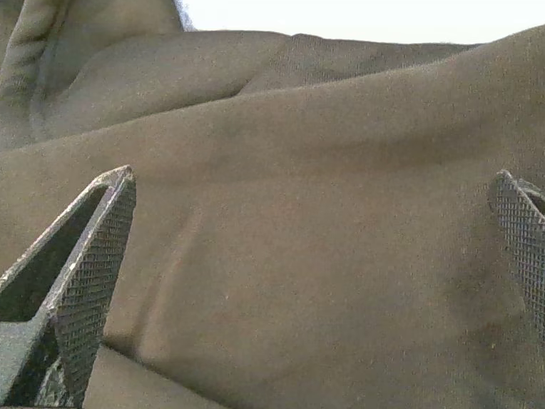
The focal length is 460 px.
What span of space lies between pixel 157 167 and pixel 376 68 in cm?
9.2

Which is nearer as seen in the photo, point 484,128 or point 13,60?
point 484,128

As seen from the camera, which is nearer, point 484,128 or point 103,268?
point 103,268

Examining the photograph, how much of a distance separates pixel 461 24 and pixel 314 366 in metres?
0.160

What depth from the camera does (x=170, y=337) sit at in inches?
7.26

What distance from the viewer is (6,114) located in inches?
7.56

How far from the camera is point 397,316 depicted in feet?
0.531

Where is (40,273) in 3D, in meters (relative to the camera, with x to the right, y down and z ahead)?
(-0.044, 0.013, 0.087)

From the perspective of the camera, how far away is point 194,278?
179 mm

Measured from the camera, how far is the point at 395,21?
21.2 cm

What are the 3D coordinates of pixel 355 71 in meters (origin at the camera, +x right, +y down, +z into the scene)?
(0.032, -0.051, 0.175)

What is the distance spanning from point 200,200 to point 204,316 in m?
0.046

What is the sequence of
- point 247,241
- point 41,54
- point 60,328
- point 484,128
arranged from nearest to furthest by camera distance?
1. point 60,328
2. point 484,128
3. point 247,241
4. point 41,54

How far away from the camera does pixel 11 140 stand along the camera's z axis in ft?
0.599

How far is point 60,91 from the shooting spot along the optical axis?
0.201m

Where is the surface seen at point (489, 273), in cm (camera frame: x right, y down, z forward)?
(6.9, 2.2, 14.5)

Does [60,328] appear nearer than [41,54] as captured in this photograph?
Yes

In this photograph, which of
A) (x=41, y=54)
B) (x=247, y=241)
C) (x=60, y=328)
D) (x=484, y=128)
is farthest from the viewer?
(x=41, y=54)

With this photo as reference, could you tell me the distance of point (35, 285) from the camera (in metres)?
0.085

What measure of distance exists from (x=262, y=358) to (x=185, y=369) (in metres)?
0.032

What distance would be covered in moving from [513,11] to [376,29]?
5.9cm

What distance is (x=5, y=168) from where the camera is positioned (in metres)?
0.176

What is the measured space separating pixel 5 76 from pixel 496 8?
0.222 meters
